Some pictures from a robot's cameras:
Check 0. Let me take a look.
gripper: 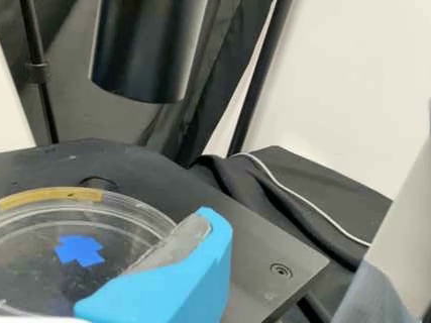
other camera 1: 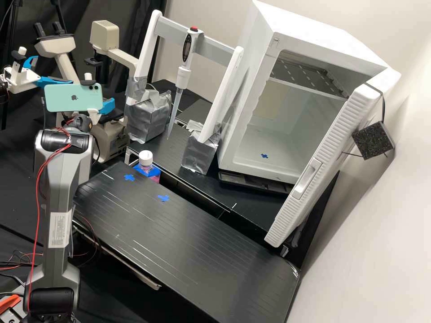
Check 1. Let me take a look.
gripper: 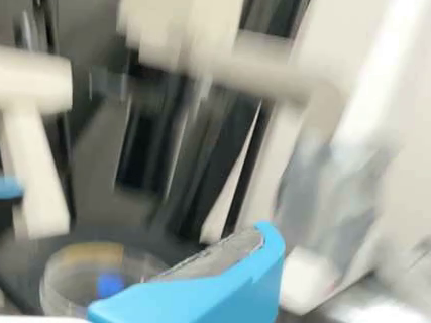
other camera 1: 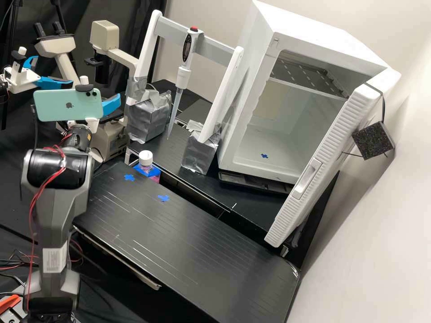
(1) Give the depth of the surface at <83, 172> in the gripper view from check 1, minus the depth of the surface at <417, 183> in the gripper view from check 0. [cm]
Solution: 100.4cm
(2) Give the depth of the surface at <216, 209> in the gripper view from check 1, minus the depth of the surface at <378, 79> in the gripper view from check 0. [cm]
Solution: 31.1cm
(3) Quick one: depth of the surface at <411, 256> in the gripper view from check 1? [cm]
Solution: around 33.2cm
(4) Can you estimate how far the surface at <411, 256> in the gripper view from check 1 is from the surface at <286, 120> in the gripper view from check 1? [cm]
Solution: around 78.0cm
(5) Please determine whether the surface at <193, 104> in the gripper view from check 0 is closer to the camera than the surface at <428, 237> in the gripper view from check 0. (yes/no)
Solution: no
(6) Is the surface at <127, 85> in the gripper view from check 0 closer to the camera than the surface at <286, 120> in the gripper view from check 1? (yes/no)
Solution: yes
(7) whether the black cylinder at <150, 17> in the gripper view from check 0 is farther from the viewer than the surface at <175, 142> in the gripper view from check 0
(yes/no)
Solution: no
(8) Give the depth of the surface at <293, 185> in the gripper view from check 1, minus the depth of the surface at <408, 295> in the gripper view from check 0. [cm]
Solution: 10.6cm
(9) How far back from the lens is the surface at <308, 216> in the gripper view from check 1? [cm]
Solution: around 22.5cm
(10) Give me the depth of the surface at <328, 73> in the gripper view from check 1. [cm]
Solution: around 23.9cm
